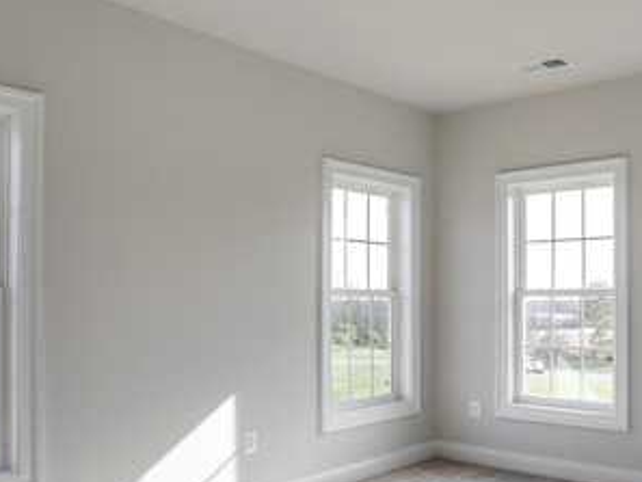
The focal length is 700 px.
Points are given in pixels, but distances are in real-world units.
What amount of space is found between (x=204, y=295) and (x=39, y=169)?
105cm

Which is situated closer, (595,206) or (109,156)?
(109,156)

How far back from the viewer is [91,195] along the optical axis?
3.66 meters

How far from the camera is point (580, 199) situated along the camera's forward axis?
483 cm

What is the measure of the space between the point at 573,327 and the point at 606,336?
0.26 metres

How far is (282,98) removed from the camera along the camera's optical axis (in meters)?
4.57

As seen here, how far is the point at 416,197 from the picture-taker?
17.7 ft

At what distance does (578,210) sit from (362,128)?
164cm

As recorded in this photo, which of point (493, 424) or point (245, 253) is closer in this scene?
point (245, 253)

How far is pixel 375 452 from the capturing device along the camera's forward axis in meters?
4.95

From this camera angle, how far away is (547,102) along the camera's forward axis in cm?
495

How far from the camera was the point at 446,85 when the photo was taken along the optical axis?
4.93m

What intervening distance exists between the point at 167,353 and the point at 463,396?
2451 mm

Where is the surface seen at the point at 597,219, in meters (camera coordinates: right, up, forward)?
(1.93, 0.16, 4.72)

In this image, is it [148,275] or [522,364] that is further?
[522,364]

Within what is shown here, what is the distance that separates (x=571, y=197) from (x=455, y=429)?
1.98 metres

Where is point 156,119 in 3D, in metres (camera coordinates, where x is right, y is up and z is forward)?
(-0.83, 0.62, 3.95)

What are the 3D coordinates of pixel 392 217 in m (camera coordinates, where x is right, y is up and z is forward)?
(0.56, 0.18, 5.40)

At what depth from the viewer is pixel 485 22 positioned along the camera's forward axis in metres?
3.82

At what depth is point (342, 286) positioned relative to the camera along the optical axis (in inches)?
195

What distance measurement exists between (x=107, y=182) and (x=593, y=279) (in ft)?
10.3
